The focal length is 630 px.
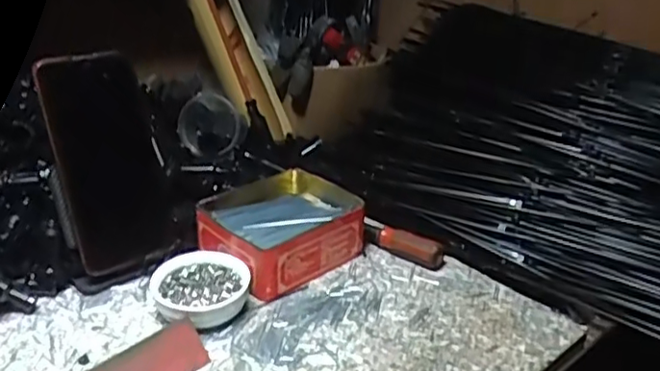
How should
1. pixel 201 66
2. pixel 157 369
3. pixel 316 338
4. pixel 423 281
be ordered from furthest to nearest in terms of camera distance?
pixel 201 66 > pixel 423 281 > pixel 316 338 > pixel 157 369

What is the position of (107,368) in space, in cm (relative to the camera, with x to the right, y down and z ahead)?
(-13.8, 11.3, 38.7)

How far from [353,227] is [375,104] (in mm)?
214

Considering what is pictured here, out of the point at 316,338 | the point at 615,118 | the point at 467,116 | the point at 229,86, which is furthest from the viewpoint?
the point at 229,86

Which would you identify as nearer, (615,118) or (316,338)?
(316,338)

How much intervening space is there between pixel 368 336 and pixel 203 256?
148mm

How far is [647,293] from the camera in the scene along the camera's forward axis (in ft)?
1.584

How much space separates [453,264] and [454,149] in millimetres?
131

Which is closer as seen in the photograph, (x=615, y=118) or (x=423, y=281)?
(x=423, y=281)

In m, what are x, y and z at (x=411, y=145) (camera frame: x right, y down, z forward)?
(0.083, -0.041, 0.635)

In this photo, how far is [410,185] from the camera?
0.601m

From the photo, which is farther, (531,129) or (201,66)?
(201,66)

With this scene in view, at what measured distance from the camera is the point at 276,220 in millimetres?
552

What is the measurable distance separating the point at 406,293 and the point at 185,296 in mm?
176

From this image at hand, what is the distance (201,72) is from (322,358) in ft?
1.588

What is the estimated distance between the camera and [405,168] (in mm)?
626

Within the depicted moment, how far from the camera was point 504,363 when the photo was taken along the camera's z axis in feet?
1.442

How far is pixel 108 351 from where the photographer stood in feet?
1.441

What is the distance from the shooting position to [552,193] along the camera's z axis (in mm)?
558

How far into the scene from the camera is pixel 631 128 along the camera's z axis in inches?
22.68

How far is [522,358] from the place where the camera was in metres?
0.445

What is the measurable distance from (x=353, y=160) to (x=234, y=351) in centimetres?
28.8

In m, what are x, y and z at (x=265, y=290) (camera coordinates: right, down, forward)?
(-0.051, 0.082, 0.488)
